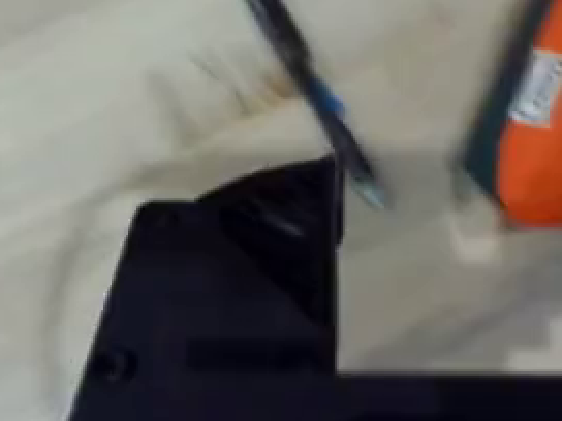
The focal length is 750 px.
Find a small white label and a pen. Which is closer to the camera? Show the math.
Small white label: at (550, 69), depth ≈ 35.6 cm
Pen: at (265, 7), depth ≈ 39.7 cm
Compare the depths: 35.6 < 39.7
Closer to the camera: small white label
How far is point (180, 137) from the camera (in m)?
0.391
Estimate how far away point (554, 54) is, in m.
0.358
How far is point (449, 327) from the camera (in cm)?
39.4
